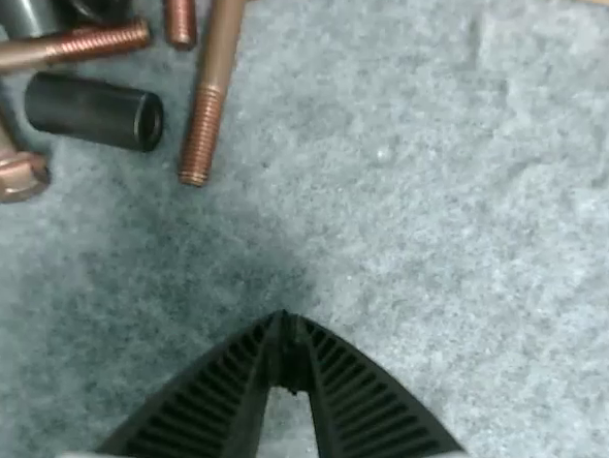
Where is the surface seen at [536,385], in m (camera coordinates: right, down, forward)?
(0.066, 0.044, 0.130)

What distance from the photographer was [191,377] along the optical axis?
0.10 metres

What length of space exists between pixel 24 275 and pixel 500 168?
14.5cm

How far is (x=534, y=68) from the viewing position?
0.14 metres

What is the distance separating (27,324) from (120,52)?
87mm

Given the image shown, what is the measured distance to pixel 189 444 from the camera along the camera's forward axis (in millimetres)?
81

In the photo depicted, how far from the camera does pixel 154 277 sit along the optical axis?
0.452 feet

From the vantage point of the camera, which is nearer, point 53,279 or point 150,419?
point 150,419

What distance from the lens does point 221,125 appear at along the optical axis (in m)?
0.14

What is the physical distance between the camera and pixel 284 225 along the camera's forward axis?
13.9 cm

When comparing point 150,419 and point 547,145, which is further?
point 547,145

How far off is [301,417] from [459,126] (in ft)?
0.32

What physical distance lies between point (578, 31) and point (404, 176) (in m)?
0.07

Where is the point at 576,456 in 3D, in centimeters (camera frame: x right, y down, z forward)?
(7.6, 6.3, 12.7)

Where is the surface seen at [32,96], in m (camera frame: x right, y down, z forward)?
(-0.077, -0.038, 0.136)

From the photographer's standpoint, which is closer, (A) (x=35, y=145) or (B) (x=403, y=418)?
(B) (x=403, y=418)

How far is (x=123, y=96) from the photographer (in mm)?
136

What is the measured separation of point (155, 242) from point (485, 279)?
0.10 metres

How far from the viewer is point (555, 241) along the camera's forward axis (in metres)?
0.14

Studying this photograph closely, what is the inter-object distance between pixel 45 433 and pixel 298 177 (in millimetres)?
101

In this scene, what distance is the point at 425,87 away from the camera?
0.14 metres
